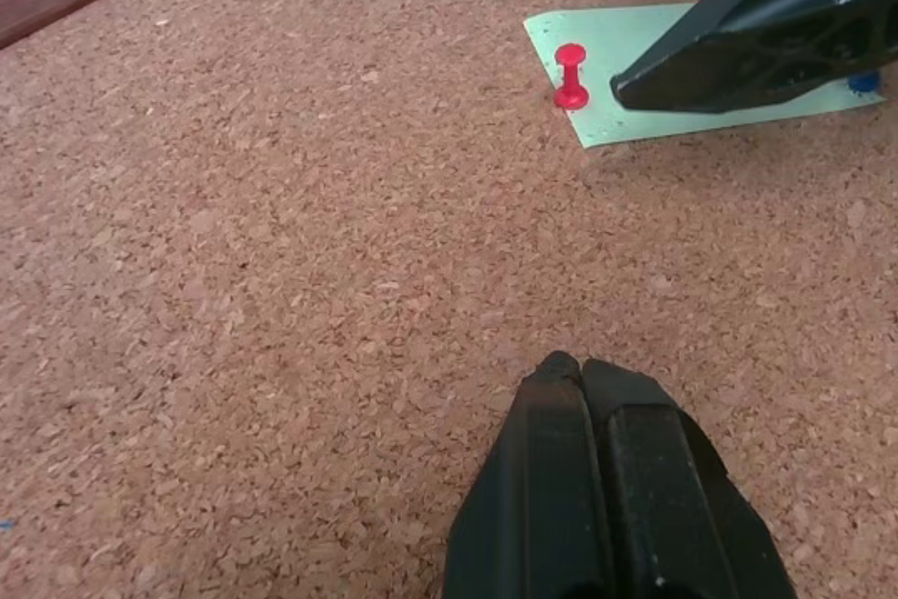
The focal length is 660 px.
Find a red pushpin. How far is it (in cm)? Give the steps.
Location: (570, 97)
Opposite edges: (571, 44), (571, 109)
Apparent size = 109 - 44 = 65 px
True size ≈ 1.4 cm
Depth = focal length * true size / apparent size = 660 * 1.4 / 65 = 14.2 cm
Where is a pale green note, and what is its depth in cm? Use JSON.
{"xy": [615, 35], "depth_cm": 16.3}
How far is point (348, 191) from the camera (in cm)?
13.0
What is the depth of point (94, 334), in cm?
10.9
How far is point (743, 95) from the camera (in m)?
0.13
